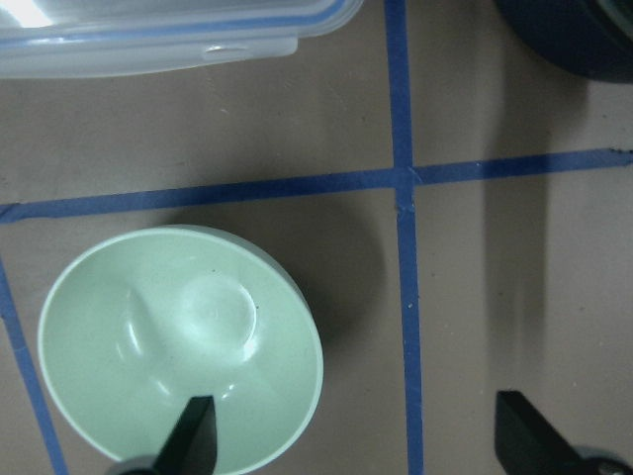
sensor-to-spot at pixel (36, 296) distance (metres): 0.267
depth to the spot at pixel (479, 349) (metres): 0.266
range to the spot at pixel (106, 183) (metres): 0.245
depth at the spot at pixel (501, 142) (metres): 0.231
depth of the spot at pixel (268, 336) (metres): 0.252
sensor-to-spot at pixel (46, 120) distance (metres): 0.237
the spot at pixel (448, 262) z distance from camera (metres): 0.251
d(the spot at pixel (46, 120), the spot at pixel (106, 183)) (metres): 0.043
